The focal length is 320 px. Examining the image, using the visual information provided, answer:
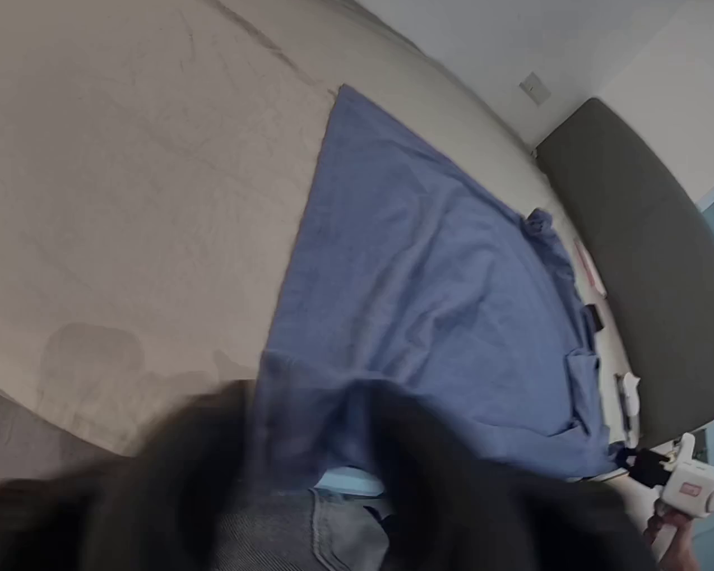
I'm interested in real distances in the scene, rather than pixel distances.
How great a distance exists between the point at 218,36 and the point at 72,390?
42.3cm

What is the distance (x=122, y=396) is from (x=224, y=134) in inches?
8.30

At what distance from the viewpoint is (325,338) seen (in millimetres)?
197

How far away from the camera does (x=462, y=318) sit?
29.4cm

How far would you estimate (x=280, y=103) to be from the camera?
0.963 feet

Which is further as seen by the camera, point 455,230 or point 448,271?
point 455,230

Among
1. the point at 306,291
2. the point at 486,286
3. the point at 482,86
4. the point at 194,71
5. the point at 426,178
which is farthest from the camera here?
the point at 482,86

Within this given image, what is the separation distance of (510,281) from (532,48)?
1.38 m

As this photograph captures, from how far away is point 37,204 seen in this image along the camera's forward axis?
4.42 inches

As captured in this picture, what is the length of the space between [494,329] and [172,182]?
32.2 centimetres

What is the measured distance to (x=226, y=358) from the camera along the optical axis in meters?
0.16

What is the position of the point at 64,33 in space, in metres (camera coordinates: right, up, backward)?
(-0.287, 0.248, -0.150)

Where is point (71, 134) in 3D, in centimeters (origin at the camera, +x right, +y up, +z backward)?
(-19.2, 9.8, -13.8)

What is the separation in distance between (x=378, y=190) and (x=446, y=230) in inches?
3.86

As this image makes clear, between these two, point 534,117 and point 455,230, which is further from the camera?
point 534,117

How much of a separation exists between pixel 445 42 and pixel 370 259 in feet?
4.49

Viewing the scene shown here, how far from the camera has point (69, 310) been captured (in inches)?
4.36

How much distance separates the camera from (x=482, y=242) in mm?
401

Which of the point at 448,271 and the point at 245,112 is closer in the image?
the point at 245,112

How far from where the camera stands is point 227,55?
0.28 metres

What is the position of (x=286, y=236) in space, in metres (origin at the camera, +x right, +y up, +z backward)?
(-0.049, 0.034, -0.218)

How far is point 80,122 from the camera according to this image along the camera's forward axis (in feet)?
0.47

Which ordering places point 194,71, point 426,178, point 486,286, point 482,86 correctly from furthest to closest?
point 482,86
point 426,178
point 486,286
point 194,71
